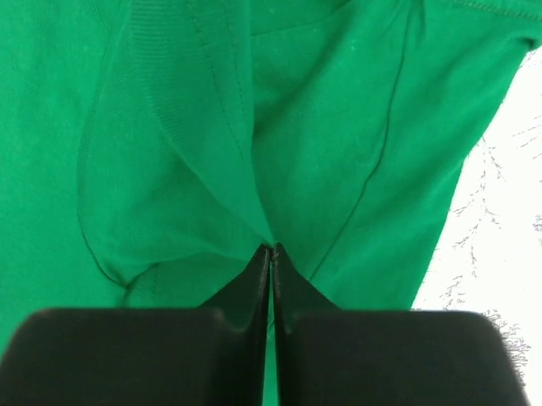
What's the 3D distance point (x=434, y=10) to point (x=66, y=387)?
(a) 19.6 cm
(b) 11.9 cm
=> (a) 19.6 cm
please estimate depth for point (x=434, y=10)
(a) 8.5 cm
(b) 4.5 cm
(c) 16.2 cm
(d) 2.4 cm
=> (c) 16.2 cm
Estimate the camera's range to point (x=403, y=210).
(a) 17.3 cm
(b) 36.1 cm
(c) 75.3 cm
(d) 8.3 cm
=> (a) 17.3 cm
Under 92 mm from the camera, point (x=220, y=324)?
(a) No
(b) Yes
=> (b) Yes
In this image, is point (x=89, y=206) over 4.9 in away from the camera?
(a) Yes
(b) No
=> (a) Yes
